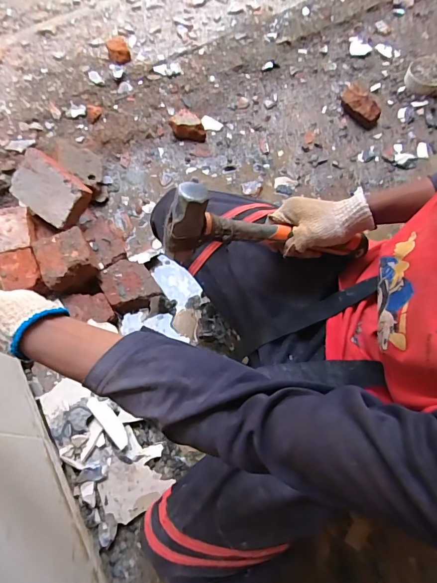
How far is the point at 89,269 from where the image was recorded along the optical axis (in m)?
0.78

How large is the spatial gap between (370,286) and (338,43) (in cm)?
97.9

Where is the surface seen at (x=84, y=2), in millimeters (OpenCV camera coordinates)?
(-431, -929, 1215)

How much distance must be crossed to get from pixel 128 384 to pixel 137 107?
0.94 m

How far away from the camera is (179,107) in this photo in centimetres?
102.3

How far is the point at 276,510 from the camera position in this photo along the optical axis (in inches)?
17.40

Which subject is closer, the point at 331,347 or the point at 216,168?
the point at 331,347

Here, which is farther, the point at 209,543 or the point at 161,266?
the point at 161,266

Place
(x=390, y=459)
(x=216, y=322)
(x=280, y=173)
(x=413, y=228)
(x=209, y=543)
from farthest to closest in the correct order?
(x=280, y=173) → (x=216, y=322) → (x=209, y=543) → (x=413, y=228) → (x=390, y=459)

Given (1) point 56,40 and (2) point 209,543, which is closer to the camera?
(2) point 209,543

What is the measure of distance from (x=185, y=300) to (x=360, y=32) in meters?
0.99

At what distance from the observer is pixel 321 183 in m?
0.94

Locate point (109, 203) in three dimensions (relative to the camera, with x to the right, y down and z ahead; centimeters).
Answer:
(-27.1, -22.0, 93.9)

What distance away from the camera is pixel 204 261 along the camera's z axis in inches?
23.19

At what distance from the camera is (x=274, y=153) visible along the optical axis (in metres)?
0.99

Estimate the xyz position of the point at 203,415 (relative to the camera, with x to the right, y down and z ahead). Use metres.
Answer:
(-0.012, 0.100, 0.303)

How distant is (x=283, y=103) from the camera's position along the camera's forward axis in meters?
1.05

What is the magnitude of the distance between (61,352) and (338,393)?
0.734ft

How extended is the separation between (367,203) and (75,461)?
0.64 metres

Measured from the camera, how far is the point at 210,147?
3.282 ft

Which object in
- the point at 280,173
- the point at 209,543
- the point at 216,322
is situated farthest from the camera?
the point at 280,173

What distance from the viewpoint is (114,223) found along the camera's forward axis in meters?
0.91

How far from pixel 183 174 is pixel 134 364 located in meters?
0.74
